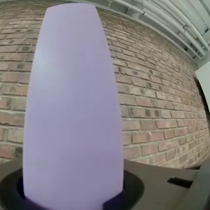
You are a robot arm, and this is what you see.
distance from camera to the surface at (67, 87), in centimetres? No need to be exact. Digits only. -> 7
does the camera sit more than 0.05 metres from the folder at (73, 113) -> yes
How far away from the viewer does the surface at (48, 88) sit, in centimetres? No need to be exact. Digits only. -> 6
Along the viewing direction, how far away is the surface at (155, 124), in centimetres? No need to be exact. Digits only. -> 54
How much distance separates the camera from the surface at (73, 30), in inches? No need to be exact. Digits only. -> 3
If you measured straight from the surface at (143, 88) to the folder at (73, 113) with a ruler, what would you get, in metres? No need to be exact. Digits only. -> 0.60
